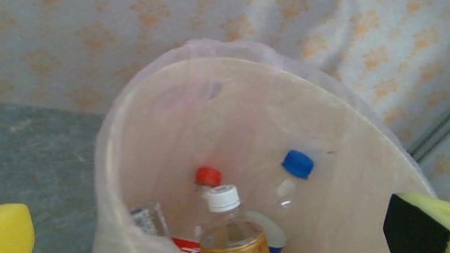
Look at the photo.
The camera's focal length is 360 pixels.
Which direction must the blue cap @ (297, 163) be moved, horizontally, to be centred in the photograph?
[A] left
[B] right

A

If you use the blue cap @ (297, 163) as a reference, is the red cap @ (208, 175) on the left or the right in the photo?
[A] left
[B] right

A

